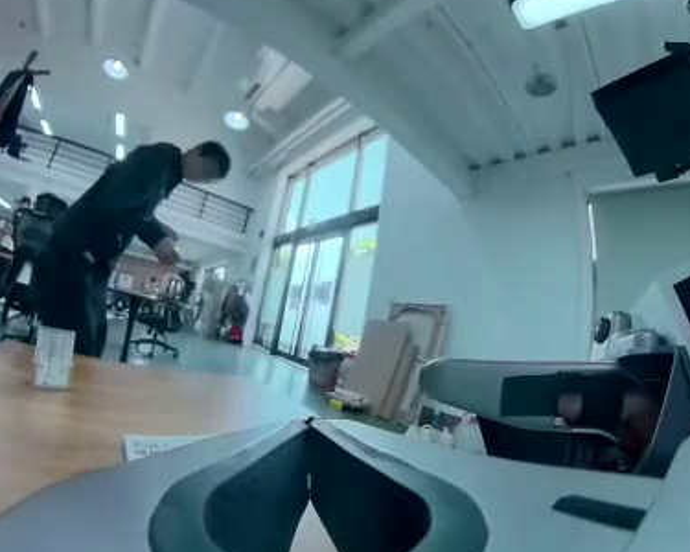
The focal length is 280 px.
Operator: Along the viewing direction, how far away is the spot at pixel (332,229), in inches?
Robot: About 193.0 inches
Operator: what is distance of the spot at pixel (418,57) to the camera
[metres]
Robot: About 1.714 metres
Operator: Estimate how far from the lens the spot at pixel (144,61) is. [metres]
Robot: About 3.593 metres
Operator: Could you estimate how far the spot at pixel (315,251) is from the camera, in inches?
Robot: About 203.5 inches
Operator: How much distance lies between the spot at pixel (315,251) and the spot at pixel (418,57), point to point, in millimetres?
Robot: About 3787 millimetres
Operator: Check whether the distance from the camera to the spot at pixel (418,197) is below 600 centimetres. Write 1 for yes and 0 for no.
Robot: 1
